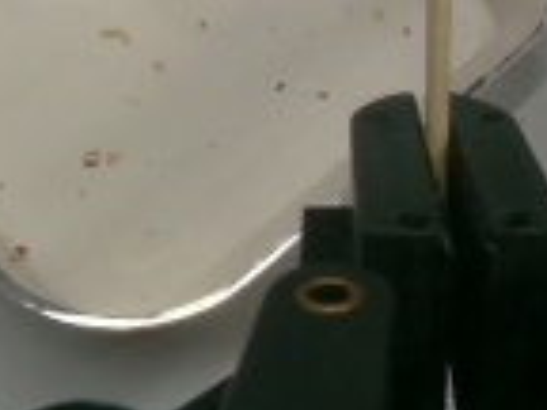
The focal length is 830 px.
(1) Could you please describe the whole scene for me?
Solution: A black gripper is holding a thin, pale stick upright between its jaws. Beside it is a white tray with a shiny rim and rounded corner, dotted with small brown and reddish specks. The tray rests on a plain grey surface.
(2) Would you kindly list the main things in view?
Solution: Black gripper, thin stick, speckled white tray, grey surface.
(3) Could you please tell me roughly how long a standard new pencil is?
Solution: A standard new pencil is about 19 centimetres long.
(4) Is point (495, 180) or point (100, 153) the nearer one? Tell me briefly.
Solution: Of the two, point (495, 180) and point (100, 153), the one nearest the camera is point (495, 180).
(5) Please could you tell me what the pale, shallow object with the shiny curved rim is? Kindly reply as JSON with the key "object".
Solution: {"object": "tray"}
